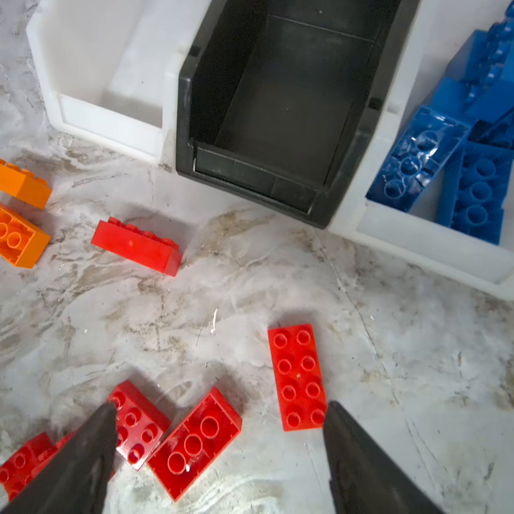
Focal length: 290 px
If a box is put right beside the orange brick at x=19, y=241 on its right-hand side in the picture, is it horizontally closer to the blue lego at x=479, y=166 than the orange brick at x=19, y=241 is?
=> yes
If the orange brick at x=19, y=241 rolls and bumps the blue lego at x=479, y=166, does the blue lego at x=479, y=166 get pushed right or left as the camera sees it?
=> right
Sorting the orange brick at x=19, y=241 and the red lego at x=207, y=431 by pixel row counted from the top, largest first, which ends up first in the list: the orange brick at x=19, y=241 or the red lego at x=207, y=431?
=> the red lego
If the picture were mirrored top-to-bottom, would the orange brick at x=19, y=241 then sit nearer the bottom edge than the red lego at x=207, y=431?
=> yes
